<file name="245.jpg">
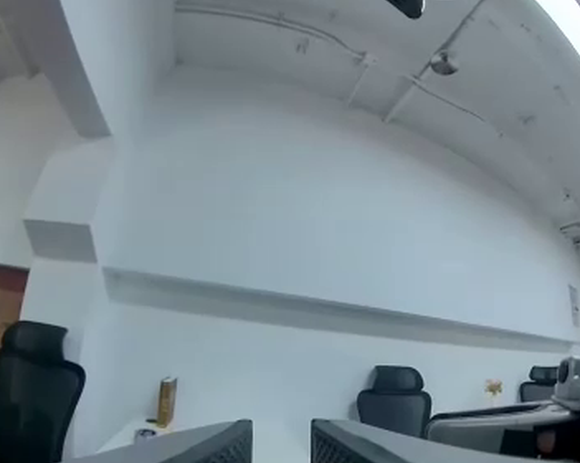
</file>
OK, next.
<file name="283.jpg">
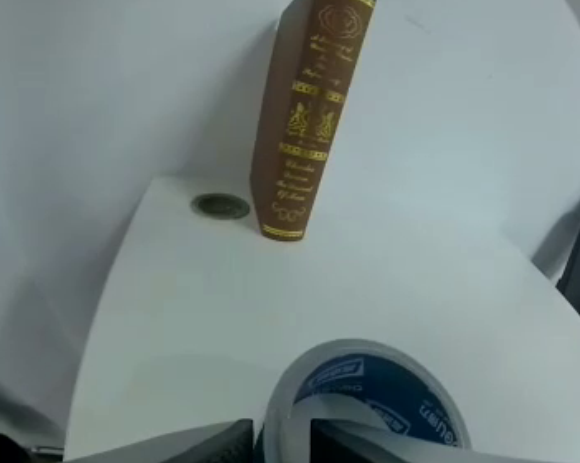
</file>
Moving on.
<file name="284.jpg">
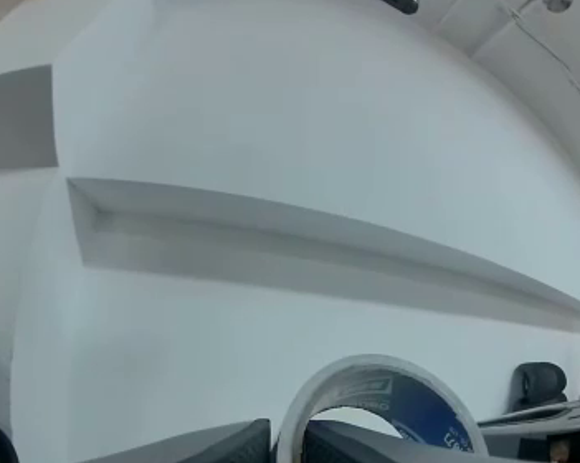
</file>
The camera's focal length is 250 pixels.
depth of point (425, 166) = 0.7 m
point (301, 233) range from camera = 0.7 m
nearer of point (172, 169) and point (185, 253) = point (172, 169)
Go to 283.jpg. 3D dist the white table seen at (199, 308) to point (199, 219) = 0.1 m
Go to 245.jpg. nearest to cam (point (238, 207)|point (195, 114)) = point (238, 207)
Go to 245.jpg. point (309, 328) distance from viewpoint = 1.3 m
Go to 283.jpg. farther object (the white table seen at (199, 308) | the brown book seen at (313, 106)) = the brown book
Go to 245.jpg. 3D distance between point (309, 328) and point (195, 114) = 1.5 m
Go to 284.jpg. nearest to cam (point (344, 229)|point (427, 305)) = point (344, 229)
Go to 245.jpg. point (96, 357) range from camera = 0.9 m
